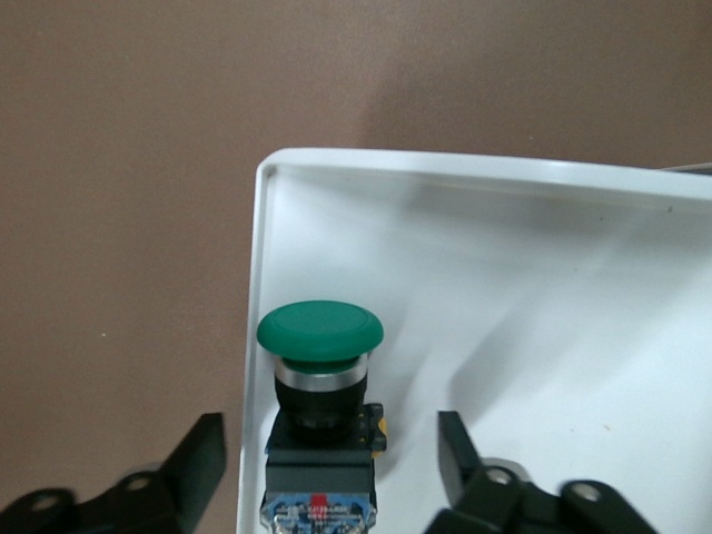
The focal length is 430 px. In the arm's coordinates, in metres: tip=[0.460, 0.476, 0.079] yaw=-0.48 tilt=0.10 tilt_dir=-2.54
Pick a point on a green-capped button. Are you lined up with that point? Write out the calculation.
Green-capped button: pixel (309, 330)
Spot straight below the gripper: (330, 425)
Error right in the image ≈ -0.003 m
Error up in the image ≈ 0.048 m
Image right, in the arm's axes = (cos(yaw), sin(yaw)) = (cos(-0.48), sin(-0.48)) = (0.887, -0.462)
Image up, in the arm's axes = (-sin(yaw), cos(yaw)) = (0.462, 0.887)
Move = error right * image right + error up * image up = -0.003 * (0.887, -0.462) + 0.048 * (0.462, 0.887) = (0.020, 0.044) m
New position = tip + move = (0.460, 0.476) + (0.020, 0.044) = (0.480, 0.520) m
Length of the move = sqrt(0.020^2 + 0.044^2) = 0.048 m
Lined up (within 0.02 m)? 0.048 >= 0.02, so no
